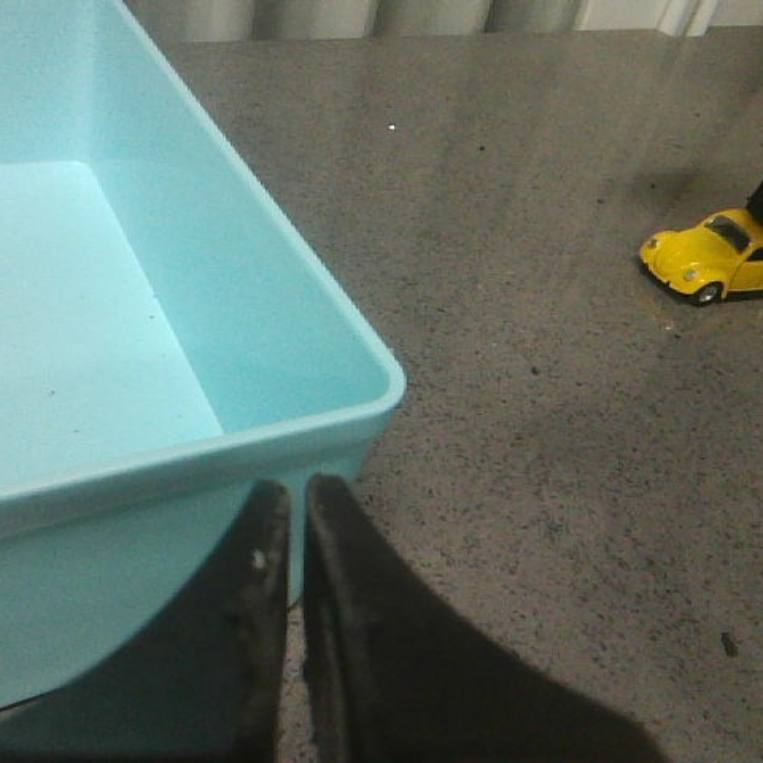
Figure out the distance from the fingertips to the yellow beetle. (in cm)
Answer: 39.6
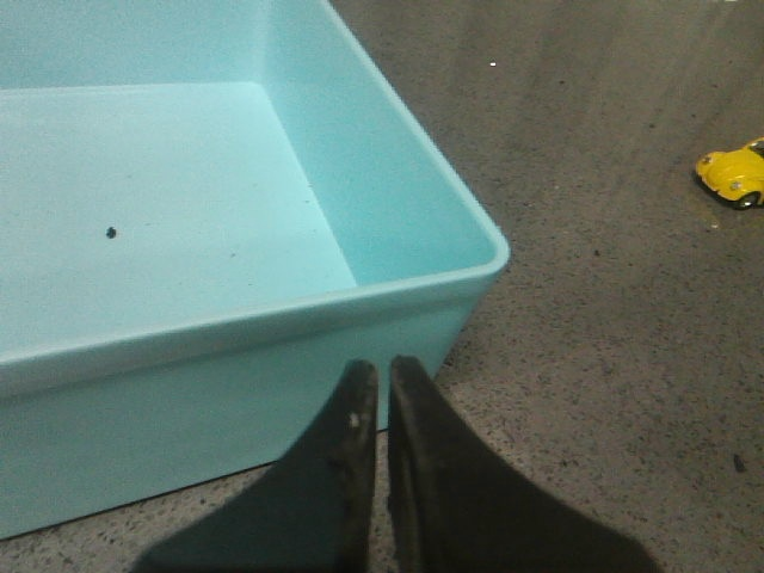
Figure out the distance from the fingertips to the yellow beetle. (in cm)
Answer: 40.3
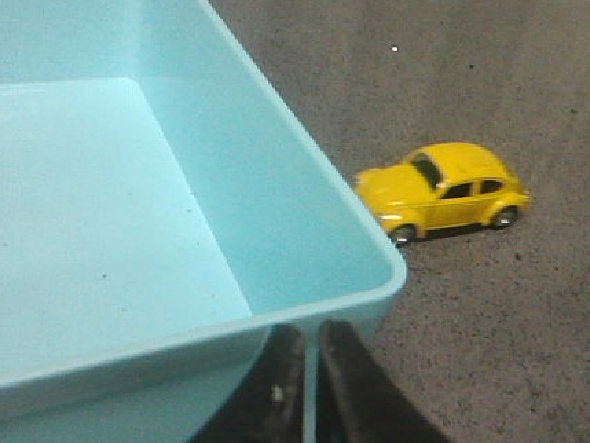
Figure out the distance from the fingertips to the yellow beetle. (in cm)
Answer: 25.1
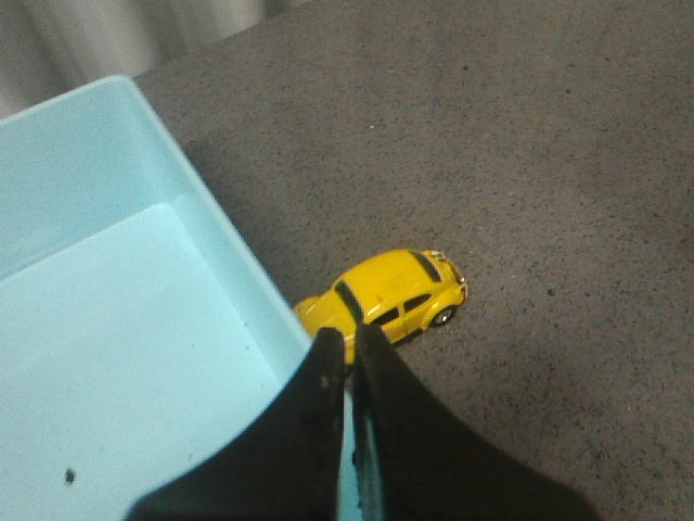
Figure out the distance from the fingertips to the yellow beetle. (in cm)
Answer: 17.5
